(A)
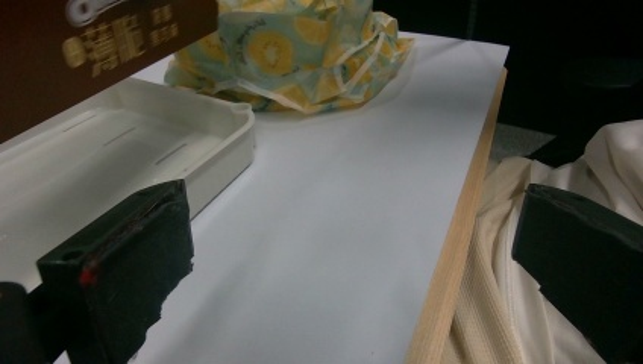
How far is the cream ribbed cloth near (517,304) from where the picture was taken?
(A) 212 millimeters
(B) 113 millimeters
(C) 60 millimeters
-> A
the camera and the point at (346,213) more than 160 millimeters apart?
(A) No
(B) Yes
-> B
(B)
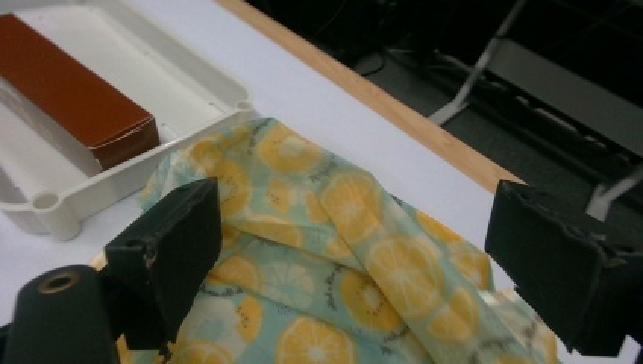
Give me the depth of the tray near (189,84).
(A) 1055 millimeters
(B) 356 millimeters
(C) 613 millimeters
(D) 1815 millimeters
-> B
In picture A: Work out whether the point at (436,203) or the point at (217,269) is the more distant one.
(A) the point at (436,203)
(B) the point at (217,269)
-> A
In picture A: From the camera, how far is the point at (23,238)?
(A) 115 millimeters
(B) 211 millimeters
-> B
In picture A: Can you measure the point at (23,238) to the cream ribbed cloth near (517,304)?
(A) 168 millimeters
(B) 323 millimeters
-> B
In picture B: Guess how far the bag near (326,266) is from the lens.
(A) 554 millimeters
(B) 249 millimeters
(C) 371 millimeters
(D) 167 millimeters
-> B
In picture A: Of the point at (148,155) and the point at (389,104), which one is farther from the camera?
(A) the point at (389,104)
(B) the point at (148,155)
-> A
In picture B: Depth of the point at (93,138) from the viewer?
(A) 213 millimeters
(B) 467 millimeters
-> A
